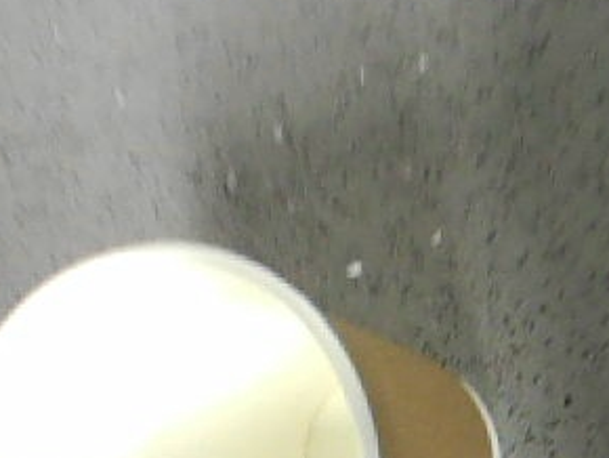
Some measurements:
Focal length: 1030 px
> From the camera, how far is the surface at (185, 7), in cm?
37.1 cm
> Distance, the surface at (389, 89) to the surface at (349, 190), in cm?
3.4 cm
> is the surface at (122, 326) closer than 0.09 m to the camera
No
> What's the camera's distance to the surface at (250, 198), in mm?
344 mm
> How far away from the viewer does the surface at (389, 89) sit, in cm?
33.0 cm
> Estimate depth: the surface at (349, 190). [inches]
12.9 in
